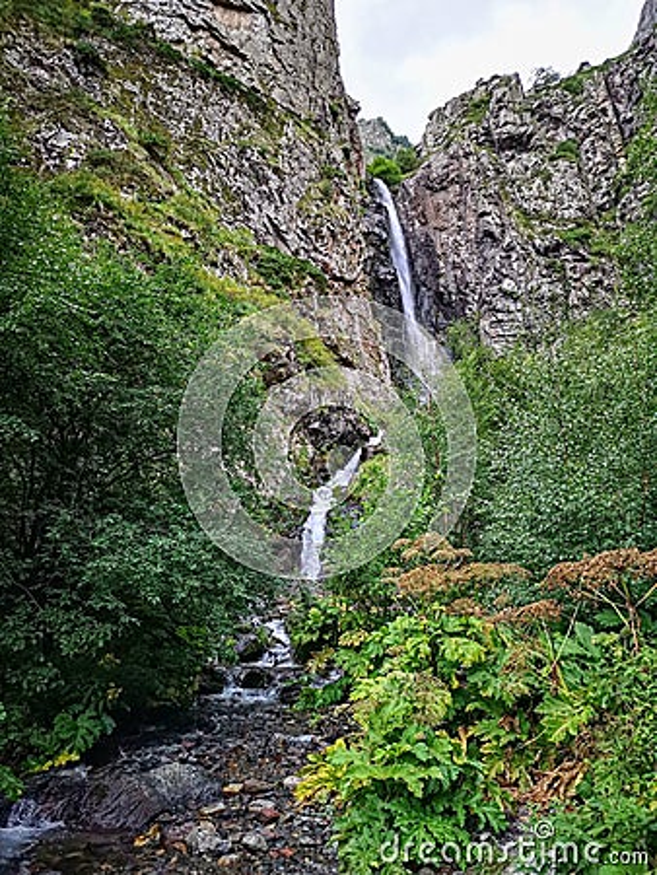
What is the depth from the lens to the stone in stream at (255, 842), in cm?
449.6
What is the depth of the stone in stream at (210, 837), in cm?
459.8
